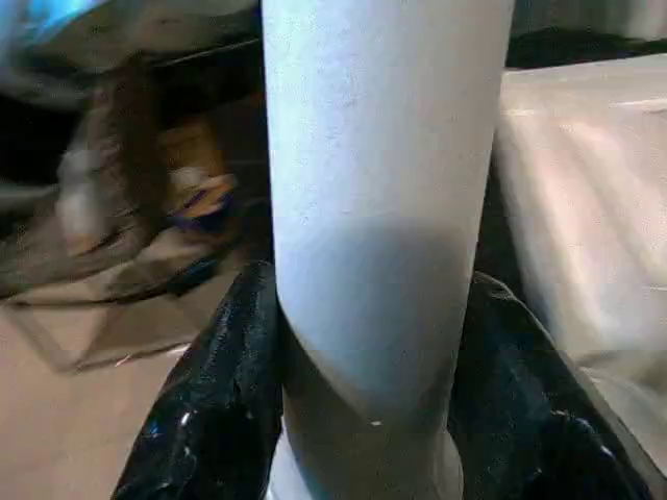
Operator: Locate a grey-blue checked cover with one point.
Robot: This image doesn't seem to have a grey-blue checked cover in it.
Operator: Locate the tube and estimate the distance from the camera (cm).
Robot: (379, 208), 6.7 cm
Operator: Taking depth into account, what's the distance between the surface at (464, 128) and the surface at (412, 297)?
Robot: about 3.0 cm
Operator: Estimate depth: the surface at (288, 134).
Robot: about 6.9 cm
